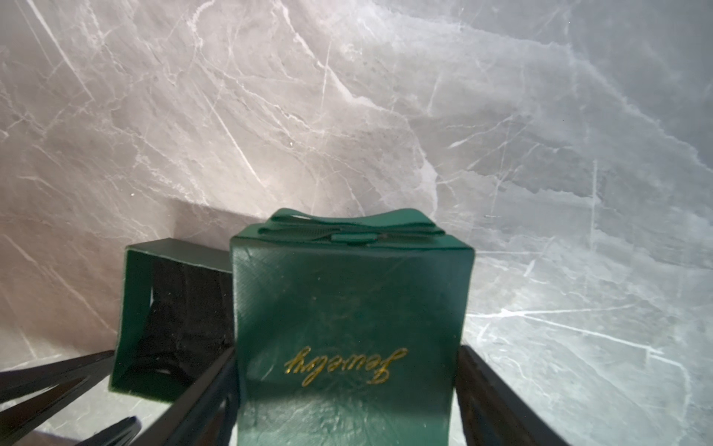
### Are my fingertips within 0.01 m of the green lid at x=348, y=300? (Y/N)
N

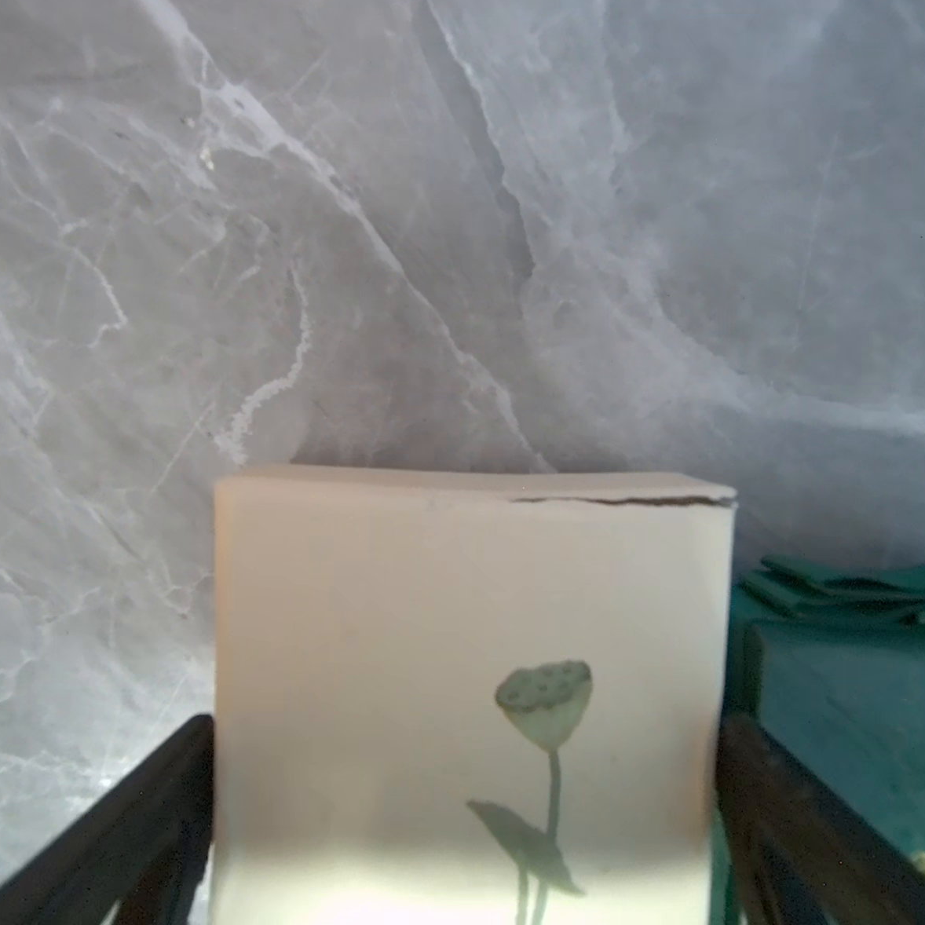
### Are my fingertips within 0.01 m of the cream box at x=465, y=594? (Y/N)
N

